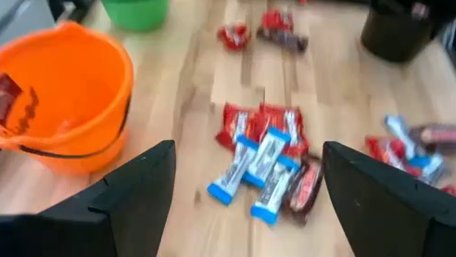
if the hand moves 0.2 m straight ahead, does it still fall short of the red packet at (x=237, y=116)
Yes or no? Yes
Based on this wrist cam shot, is the orange pail at (x=46, y=93) left of where the TCP is now? Yes or no? Yes
How far forward must the end effector still travel before its fingertips come level with the orange pail at (x=46, y=93)? Use a full sentence. The forward offset of the orange pail at (x=46, y=93) from the gripper's fingertips along the approach axis is 0.283 m.
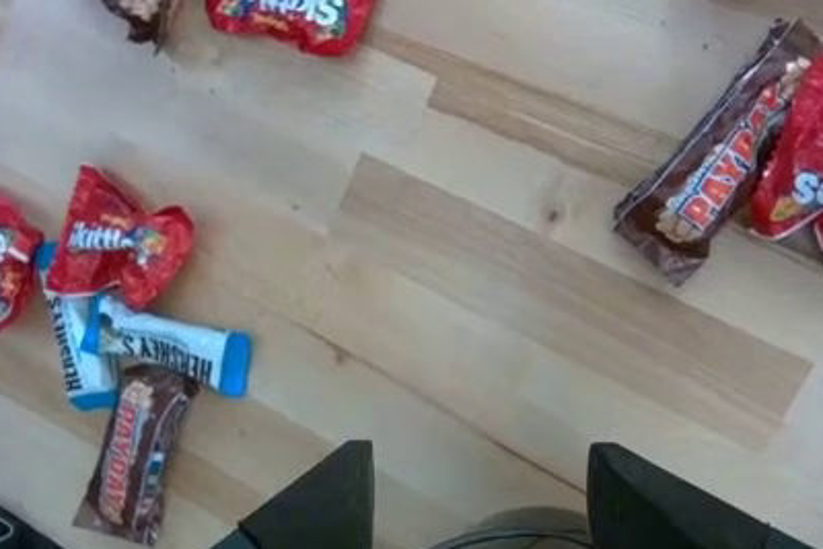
if the hand moves 0.1 m straight ahead, does it still fall short of the brown PayDay bar at (x=673, y=212)
Yes or no? Yes
Based on this wrist cam shot, is the brown PayDay bar at (x=673, y=212) left of where the TCP is now? Yes or no? No
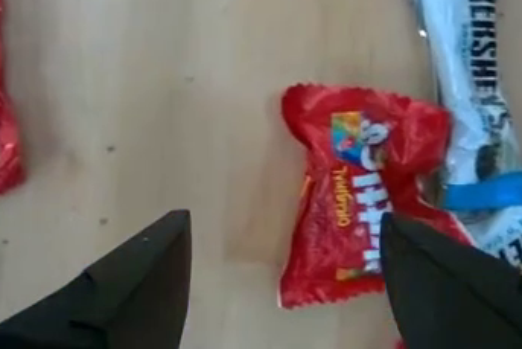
if the hand moves 0.04 m straight ahead, does it still fall short of the shiny red candy packet at (x=372, y=133)
Yes or no? Yes
Based on this wrist cam shot, is the shiny red candy packet at (x=372, y=133) left of where the TCP is now? Yes or no? No
